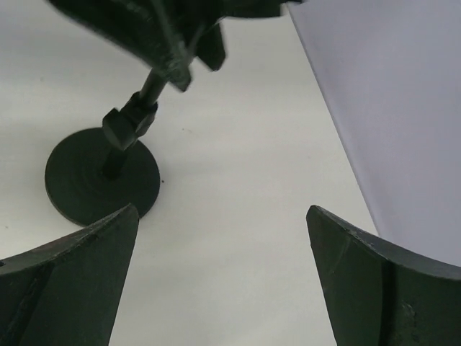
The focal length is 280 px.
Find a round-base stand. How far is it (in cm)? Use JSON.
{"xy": [83, 194], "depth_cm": 28.1}
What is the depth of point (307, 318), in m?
0.377
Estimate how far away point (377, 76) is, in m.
0.517
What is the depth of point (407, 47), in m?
0.469
